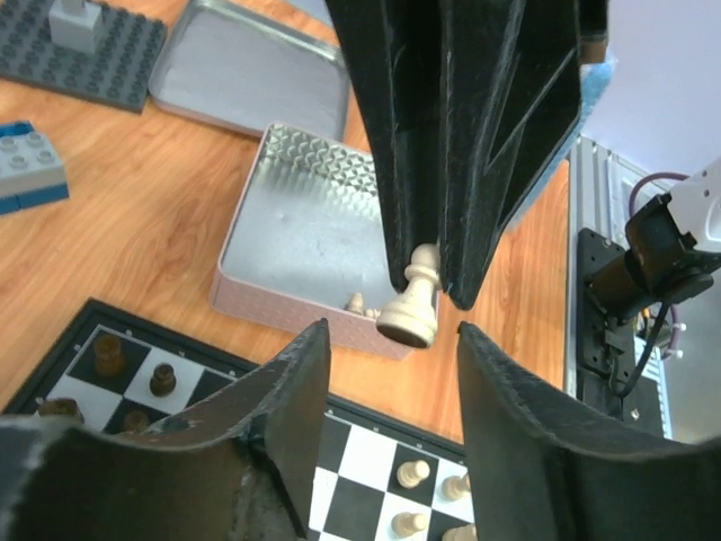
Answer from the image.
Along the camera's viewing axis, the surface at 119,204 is 39.8 cm out.
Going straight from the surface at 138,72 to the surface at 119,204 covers 14.6 cm.
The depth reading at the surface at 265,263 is 41.2 cm.
